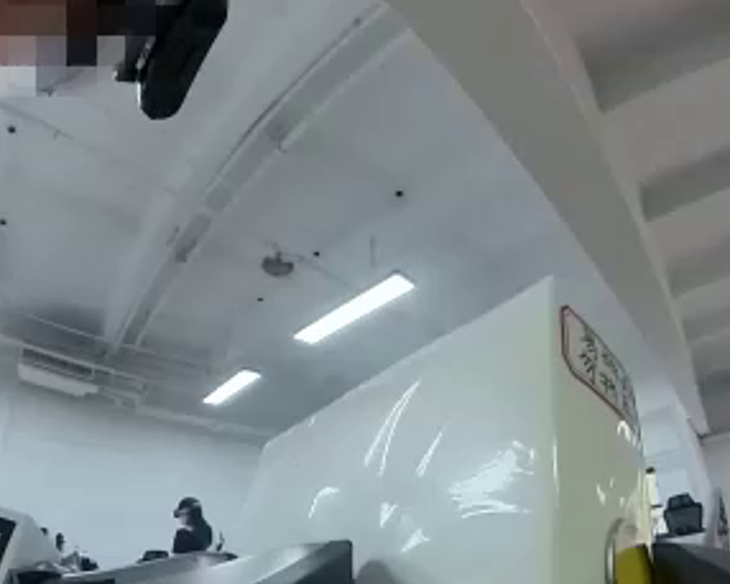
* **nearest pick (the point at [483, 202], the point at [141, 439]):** The point at [483, 202].
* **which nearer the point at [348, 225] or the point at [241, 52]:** The point at [241, 52].
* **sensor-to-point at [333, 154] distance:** 277 centimeters.
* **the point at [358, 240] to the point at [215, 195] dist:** 123 centimeters.
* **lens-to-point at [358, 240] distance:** 355 centimeters.
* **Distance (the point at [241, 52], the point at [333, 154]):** 93 centimeters.
